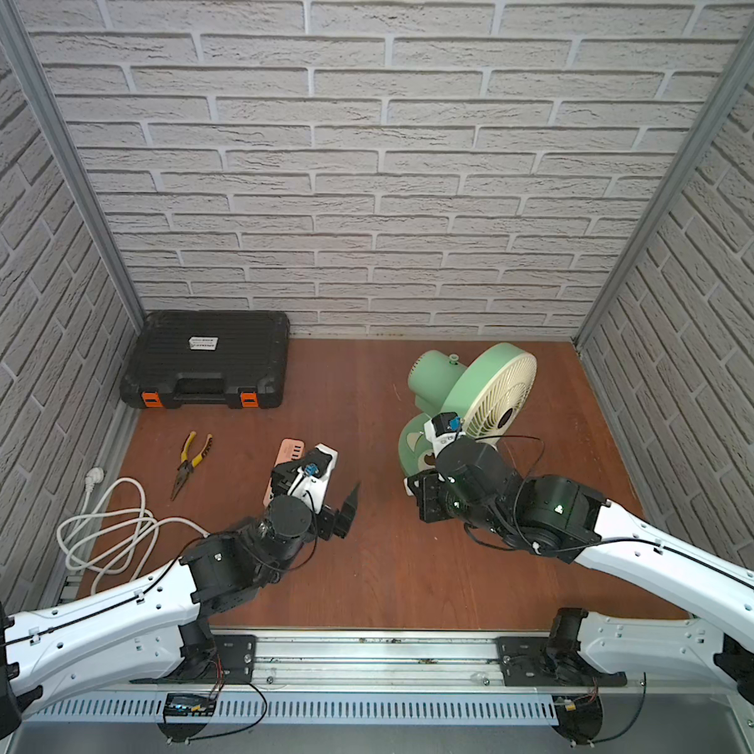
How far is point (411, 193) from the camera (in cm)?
95.9
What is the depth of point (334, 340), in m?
1.226
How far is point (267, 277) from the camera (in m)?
1.112
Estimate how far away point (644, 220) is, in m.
0.978
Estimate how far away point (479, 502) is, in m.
0.526
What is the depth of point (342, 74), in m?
0.781
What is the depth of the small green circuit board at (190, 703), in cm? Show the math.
Physical size ≈ 8.5 cm
Edges: (164, 703), (216, 703)
Size in pixels = 216 - 164 = 52 px
Focal length ≈ 450 px
Depth = focal length × physical size / size in pixels = 450 × 8.5 / 52 = 73.6 cm
